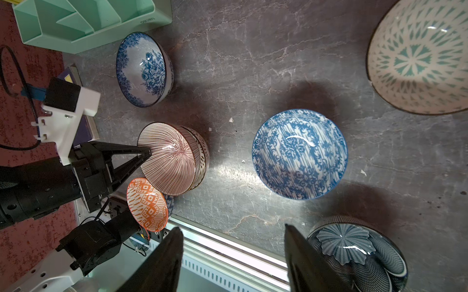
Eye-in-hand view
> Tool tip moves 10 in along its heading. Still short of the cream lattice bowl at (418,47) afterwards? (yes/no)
No
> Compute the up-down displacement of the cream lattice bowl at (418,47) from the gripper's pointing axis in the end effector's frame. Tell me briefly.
3.8 in up in the wrist view.
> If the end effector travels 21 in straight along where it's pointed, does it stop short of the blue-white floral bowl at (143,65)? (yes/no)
No
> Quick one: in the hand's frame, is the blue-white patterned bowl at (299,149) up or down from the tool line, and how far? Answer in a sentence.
The up/down offset of the blue-white patterned bowl at (299,149) from the tool axis, in gripper coordinates, is 1.5 in down.
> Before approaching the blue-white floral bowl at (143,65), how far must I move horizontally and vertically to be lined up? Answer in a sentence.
Jog 7.0 in to the left and 2.8 in up.
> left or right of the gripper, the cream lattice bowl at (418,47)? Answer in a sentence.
Pretty sure it's right.
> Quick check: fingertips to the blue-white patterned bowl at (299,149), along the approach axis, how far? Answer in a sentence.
I'd say 6.6 in.
